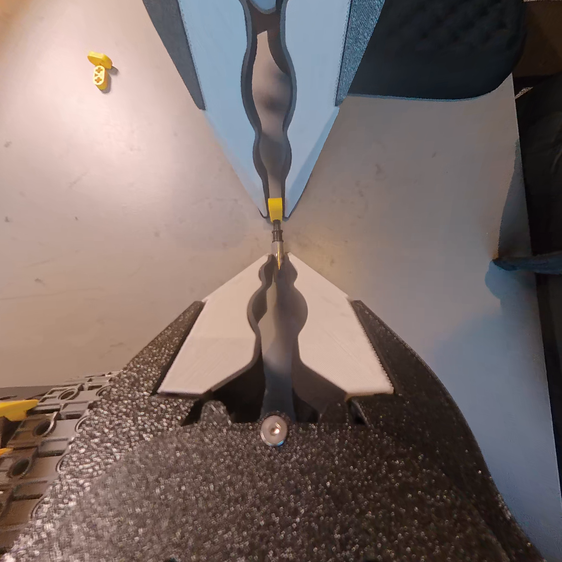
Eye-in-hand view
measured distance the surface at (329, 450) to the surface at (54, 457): 105 millimeters
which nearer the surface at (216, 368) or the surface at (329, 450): The surface at (329, 450)
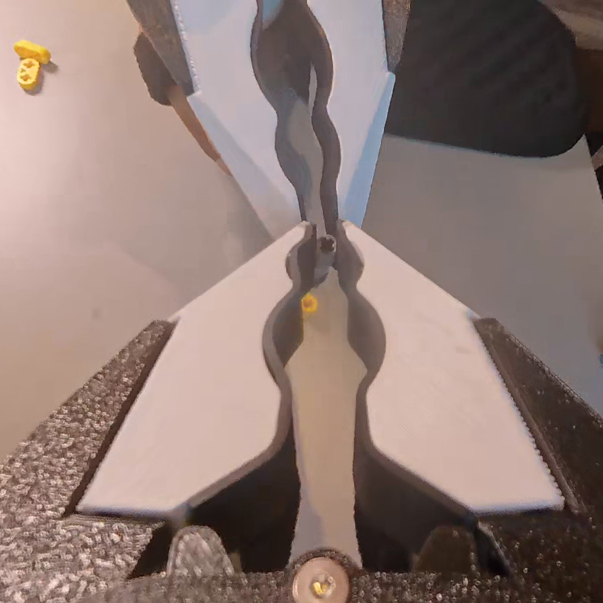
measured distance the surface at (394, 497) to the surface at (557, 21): 340 millimeters
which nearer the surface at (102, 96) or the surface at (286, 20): The surface at (286, 20)
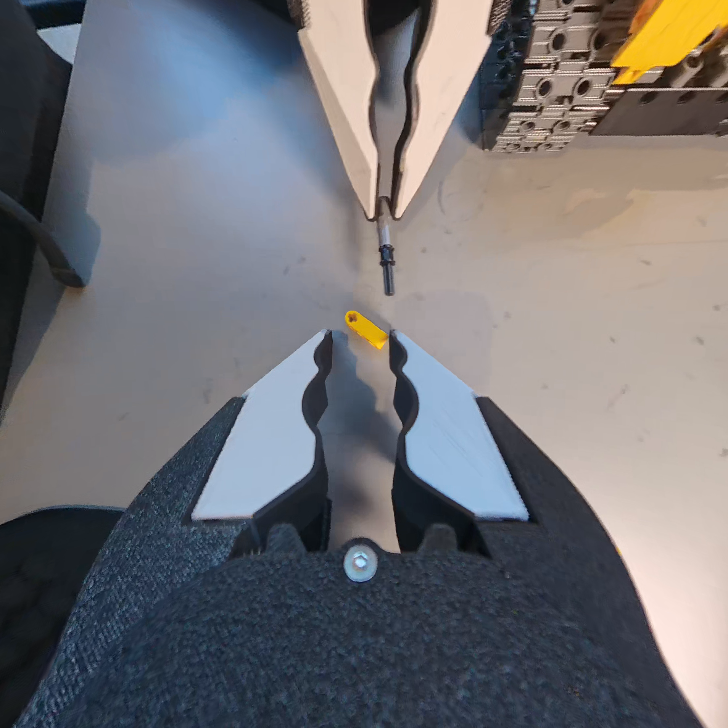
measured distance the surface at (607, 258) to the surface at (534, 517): 159 millimeters
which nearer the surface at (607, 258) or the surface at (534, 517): The surface at (534, 517)
